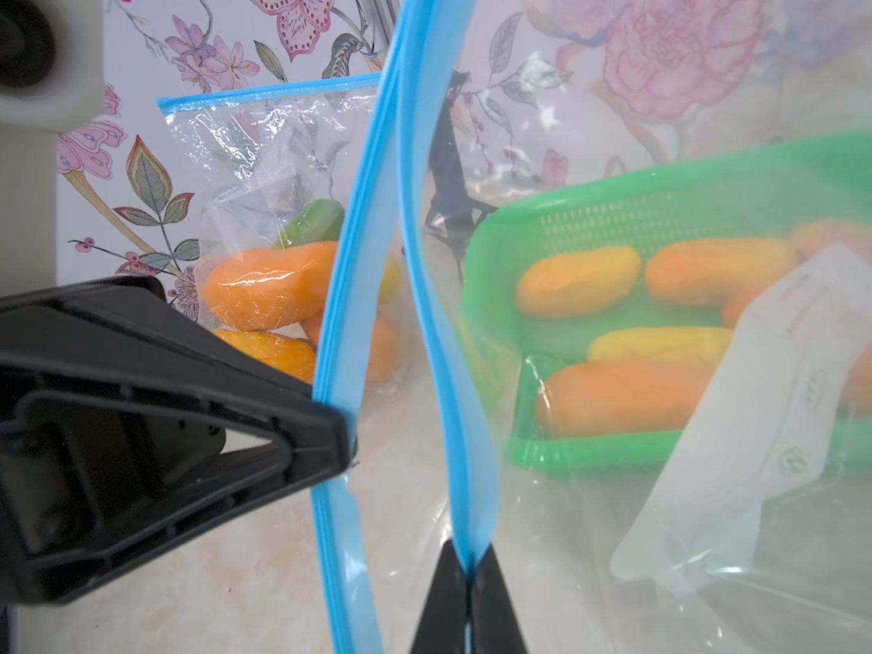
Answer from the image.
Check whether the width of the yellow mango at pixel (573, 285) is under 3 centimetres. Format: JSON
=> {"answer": false}
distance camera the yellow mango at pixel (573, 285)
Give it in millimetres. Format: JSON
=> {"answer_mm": 360}
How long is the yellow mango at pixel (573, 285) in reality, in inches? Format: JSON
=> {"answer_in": 4}
